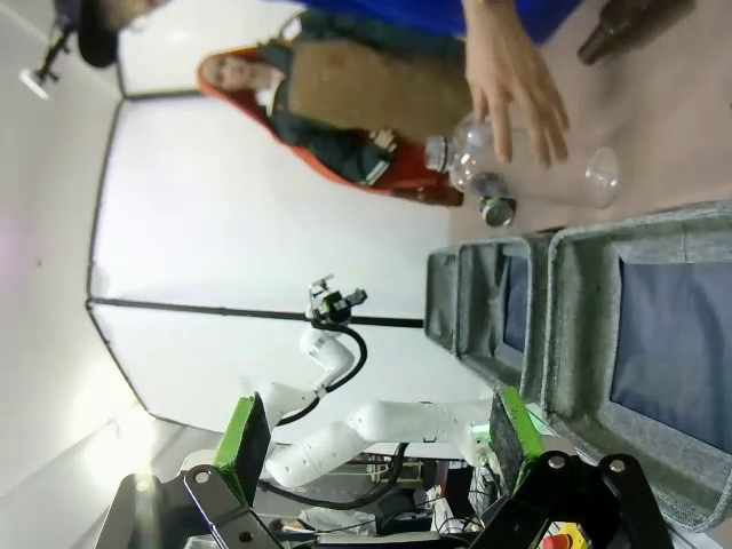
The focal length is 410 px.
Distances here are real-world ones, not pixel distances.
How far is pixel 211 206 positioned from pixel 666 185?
1.495 metres

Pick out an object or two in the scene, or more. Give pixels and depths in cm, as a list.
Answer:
- basket (595, 247): 42.1 cm

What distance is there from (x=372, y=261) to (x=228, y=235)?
560 mm

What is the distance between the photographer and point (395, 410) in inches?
39.73

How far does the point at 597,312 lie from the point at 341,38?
3.347 feet

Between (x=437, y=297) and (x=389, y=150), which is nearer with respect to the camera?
(x=437, y=297)

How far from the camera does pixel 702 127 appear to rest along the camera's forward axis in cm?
27.4

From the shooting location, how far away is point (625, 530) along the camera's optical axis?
0.074m

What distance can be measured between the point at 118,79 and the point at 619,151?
6.423ft

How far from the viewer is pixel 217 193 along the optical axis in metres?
1.507

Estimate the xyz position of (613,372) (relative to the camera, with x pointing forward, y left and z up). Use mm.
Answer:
(408, -280, -102)

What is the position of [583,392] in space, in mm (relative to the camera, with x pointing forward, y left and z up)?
(426, -251, -128)

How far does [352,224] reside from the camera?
1.528m

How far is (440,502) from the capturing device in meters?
1.144

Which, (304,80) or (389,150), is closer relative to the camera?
(304,80)

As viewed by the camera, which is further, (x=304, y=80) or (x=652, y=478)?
(x=304, y=80)

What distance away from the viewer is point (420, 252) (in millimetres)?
1535

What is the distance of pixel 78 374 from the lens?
1.763m
